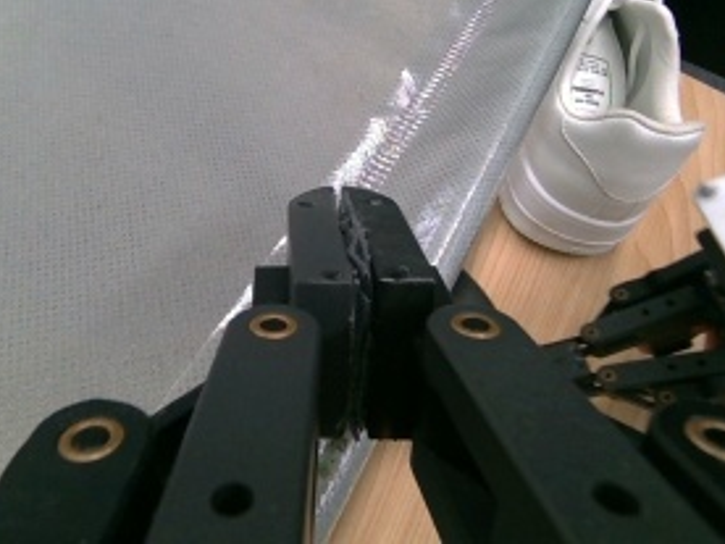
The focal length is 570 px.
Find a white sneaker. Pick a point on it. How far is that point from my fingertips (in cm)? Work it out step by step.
Where the fingertips would meet: at (332, 238), depth ≈ 11.2 cm
White sneaker: at (608, 145), depth ≈ 29.2 cm
Forward = object depth − fingertip depth = 29.2 − 11.2 = 18.0 cm
Right of the fingertips ≈ 15.8 cm
Down from the fingertips ≈ -4.5 cm
Straight-line distance = √(forward² + right² + down²) = √(18.0² + 15.8² + (-4.5)²) = 24.4 cm
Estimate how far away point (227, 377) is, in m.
0.063
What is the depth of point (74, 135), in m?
0.127
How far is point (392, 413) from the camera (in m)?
0.083
